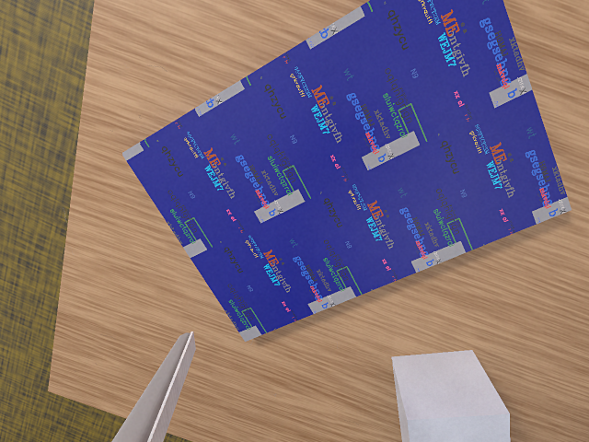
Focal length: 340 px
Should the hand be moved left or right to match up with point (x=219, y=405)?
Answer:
Left.
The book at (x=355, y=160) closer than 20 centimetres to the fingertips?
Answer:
yes
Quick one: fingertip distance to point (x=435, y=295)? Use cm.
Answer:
approx 14.4 centimetres
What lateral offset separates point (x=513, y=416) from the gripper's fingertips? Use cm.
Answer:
About 13.0 centimetres to the right, I think.
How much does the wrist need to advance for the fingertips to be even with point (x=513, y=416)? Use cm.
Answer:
10.1 centimetres or so.
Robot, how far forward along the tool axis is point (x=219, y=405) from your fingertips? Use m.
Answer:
0.126 metres forward.
